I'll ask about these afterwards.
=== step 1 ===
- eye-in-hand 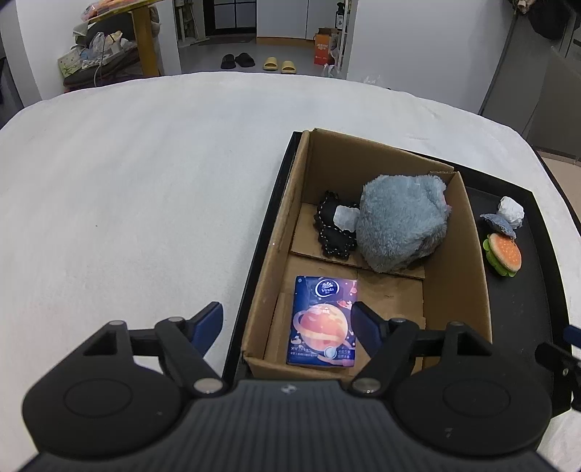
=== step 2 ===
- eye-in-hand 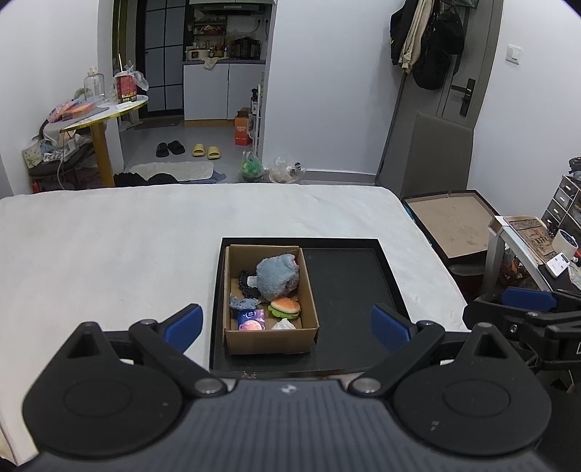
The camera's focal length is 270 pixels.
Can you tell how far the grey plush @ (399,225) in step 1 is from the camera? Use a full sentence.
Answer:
In camera coordinates, the grey plush @ (399,225) in step 1 has a depth of 0.183 metres.
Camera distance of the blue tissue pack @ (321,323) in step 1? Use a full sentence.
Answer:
The blue tissue pack @ (321,323) in step 1 has a depth from the camera of 0.177 metres.
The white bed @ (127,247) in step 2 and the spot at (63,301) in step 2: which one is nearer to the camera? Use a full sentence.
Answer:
Out of the white bed @ (127,247) in step 2 and the spot at (63,301) in step 2, closest to the camera is the spot at (63,301) in step 2.
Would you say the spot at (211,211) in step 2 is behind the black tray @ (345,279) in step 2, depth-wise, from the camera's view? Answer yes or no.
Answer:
yes
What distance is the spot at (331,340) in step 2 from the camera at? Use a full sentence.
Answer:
Looking through the camera, the spot at (331,340) in step 2 is about 0.460 metres away.
